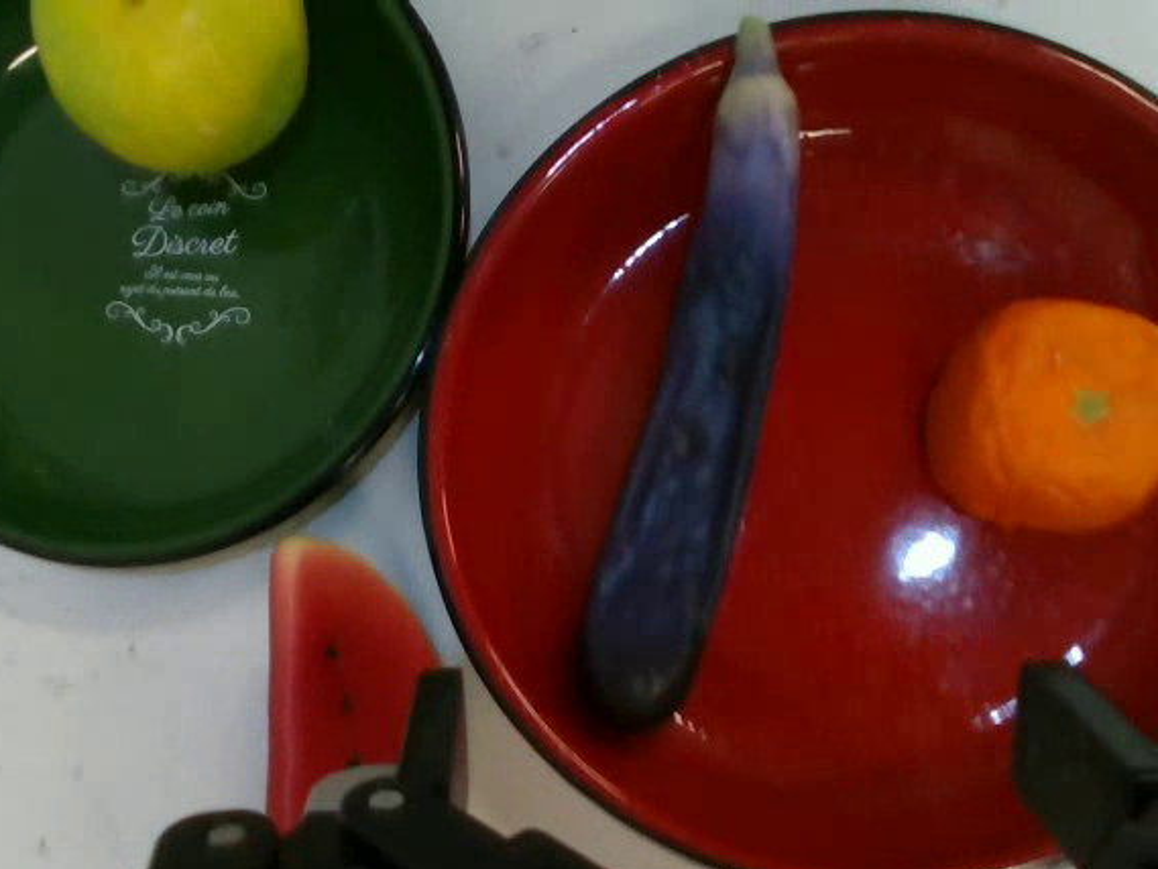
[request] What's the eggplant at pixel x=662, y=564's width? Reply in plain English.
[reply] Around 30 millimeters across.
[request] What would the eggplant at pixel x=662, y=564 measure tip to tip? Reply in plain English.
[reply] Around 186 millimeters, longest side.
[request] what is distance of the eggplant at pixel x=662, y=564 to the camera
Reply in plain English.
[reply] Close to 342 millimeters.
